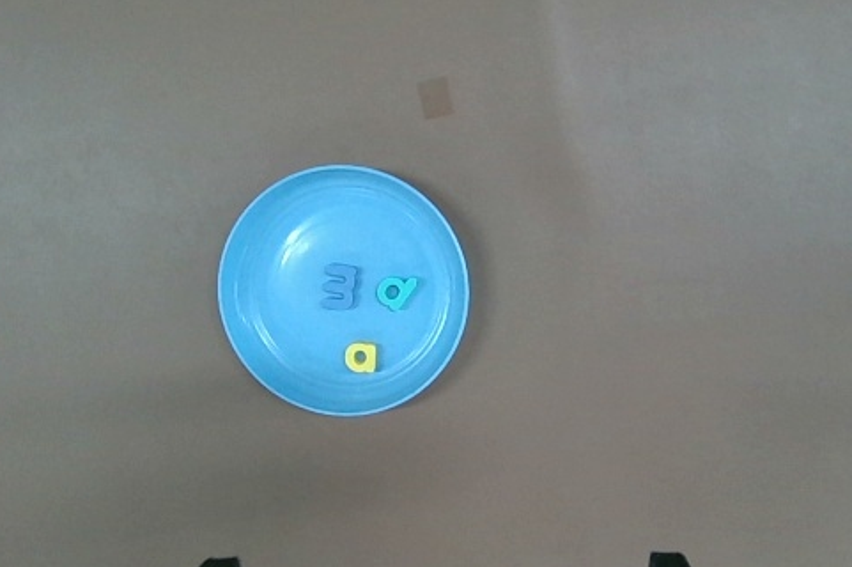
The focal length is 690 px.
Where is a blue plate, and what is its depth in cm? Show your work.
Position in the image: (342, 266)
Edges: (218, 291), (468, 291)
Apparent span = 468 - 218 = 250 px
True span ≈ 19.6 cm
Depth = focal length × true span / apparent span = 690 × 19.6 / 250 = 54.1 cm
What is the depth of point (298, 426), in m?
0.576
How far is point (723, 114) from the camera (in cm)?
54.6
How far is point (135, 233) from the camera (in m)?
0.557
